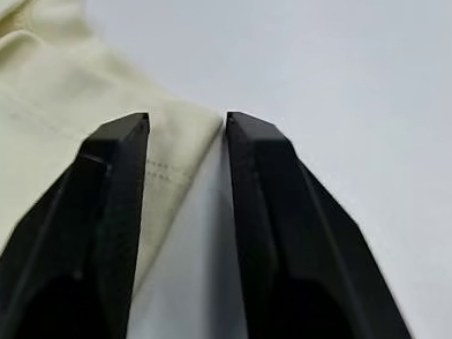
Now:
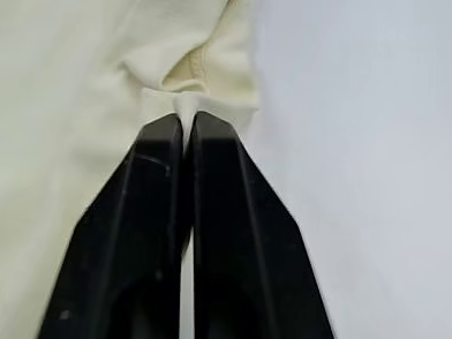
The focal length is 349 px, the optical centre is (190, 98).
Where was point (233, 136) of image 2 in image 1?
on the gripper
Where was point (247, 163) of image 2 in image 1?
on the gripper
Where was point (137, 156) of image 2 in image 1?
on the gripper
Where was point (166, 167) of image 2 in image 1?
on the gripper
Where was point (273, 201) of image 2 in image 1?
on the gripper
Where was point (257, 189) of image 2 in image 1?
on the gripper
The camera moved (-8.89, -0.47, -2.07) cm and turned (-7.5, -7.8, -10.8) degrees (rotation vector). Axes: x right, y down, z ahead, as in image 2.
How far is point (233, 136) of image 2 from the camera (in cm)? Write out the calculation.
In image 1: it moves with the camera, so can't triangulate
Depth by eye ≈ 8.0 cm
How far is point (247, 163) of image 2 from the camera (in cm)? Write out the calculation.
In image 1: it moves with the camera, so can't triangulate
Depth by eye ≈ 7.2 cm
